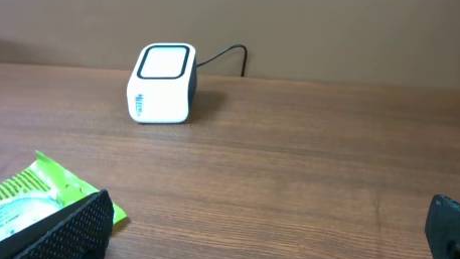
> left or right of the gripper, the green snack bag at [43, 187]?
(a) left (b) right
a
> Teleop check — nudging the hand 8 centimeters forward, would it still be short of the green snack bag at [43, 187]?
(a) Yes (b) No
a
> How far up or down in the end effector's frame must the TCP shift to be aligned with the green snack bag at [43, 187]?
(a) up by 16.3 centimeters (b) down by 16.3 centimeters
b
